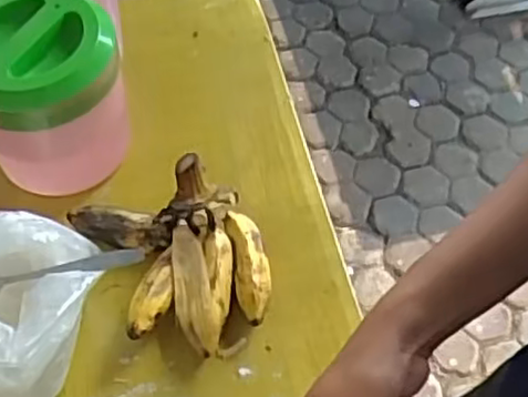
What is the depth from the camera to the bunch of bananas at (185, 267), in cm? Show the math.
Opposite edges: (177, 161), (260, 323)
Physical size across the line of sight ~ 15.0 cm
Apparent size = sqrt((260 - 177)**2 + (323 - 161)**2) = 182 px
Focal length ~ 750 px
Depth = focal length * physical size / apparent size = 750 * 15.0 / 182 = 61.8 cm
